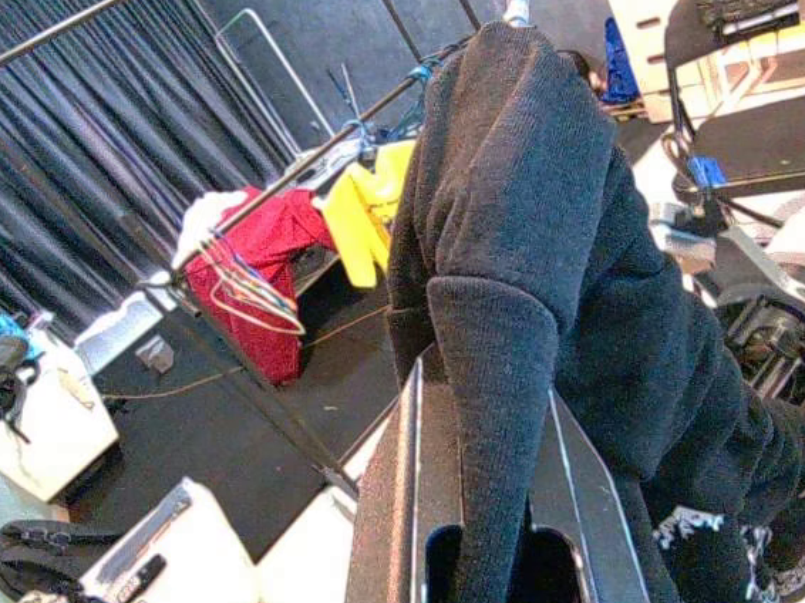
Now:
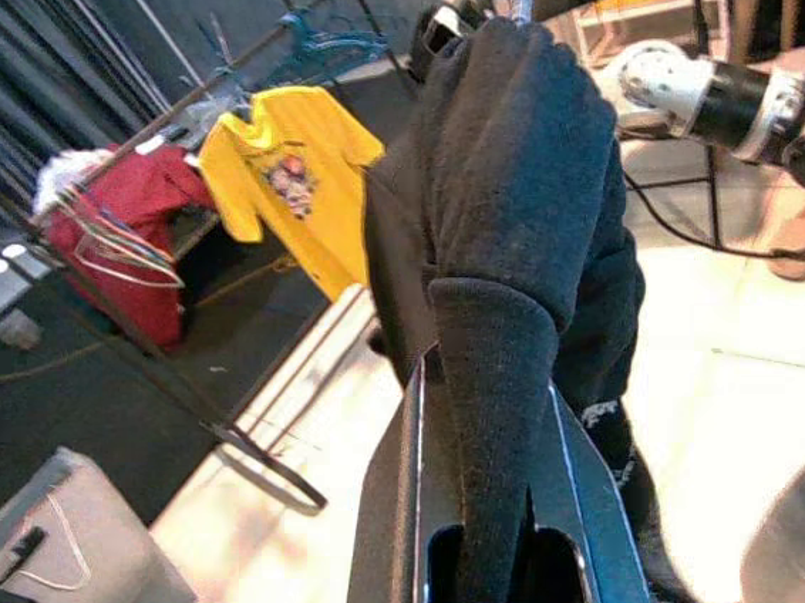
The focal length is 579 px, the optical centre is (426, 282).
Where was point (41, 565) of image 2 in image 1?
[159, 594]
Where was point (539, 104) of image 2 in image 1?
on the gripper
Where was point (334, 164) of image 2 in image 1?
hidden
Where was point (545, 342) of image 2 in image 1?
on the gripper
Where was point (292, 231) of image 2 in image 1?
hidden
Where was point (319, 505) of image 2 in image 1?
hidden
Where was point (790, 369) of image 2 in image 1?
out of view
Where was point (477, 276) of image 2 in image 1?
on the gripper
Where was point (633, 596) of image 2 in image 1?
on the gripper
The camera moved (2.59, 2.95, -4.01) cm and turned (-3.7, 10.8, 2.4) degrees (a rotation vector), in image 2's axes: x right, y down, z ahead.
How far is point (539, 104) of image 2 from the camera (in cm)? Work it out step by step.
Match in image 1: it moves with the camera, so can't triangulate
Estimated depth ≈ 10.3 cm
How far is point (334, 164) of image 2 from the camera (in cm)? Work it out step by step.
Match in image 1: hidden, so can't triangulate
Estimated depth ≈ 130.2 cm
